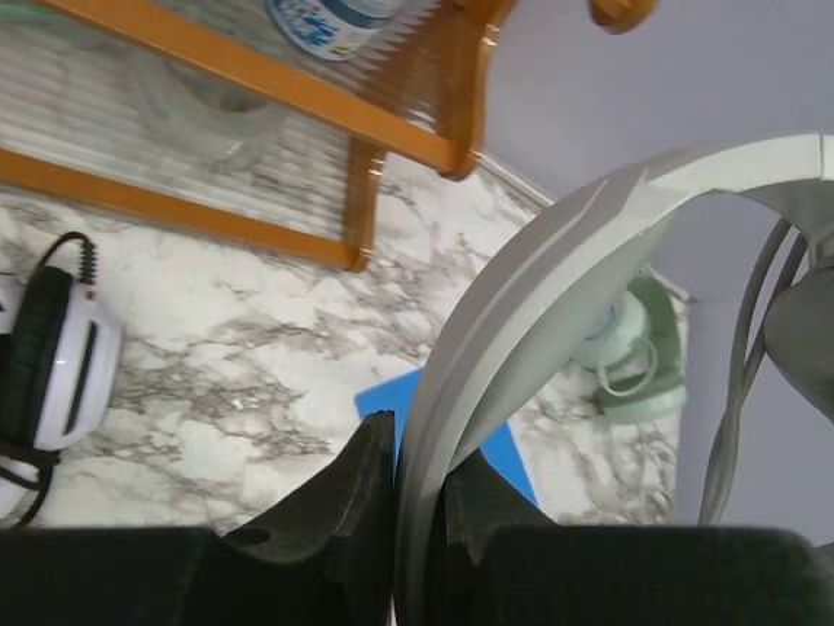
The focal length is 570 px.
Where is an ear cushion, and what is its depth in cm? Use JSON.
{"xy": [19, 396], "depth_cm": 28.2}
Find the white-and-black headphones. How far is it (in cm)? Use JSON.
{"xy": [48, 338], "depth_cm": 28.5}
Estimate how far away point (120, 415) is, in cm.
39.1
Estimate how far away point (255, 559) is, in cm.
4.0
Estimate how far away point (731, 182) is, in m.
0.10
